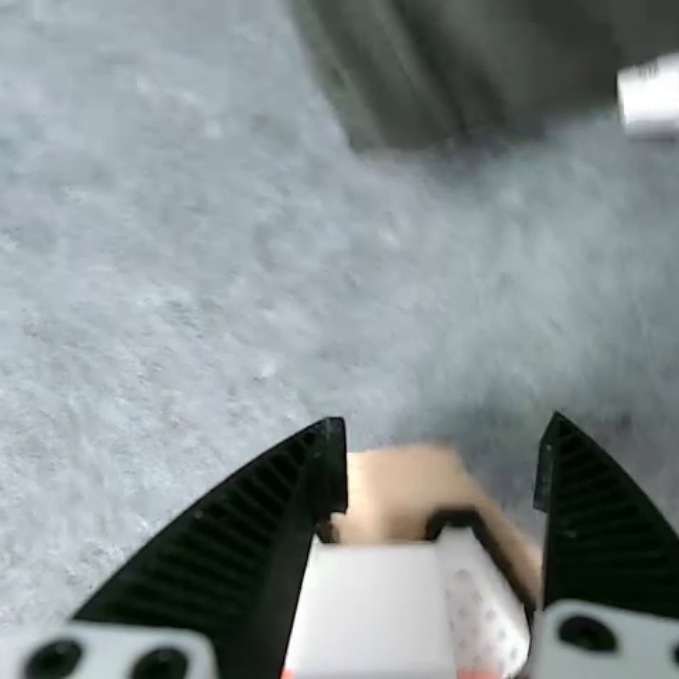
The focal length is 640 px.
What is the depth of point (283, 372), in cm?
20.1
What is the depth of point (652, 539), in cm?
9.2
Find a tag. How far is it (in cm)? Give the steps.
Position in the image: (652, 92)
Edges: (653, 61), (653, 137)
Apparent size = 137 - 61 = 76 px
Physical size ~ 1.9 cm
Distance from the camera = focal length * physical size / apparent size = 640 * 1.9 / 76 = 16.0 cm
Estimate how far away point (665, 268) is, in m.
0.184
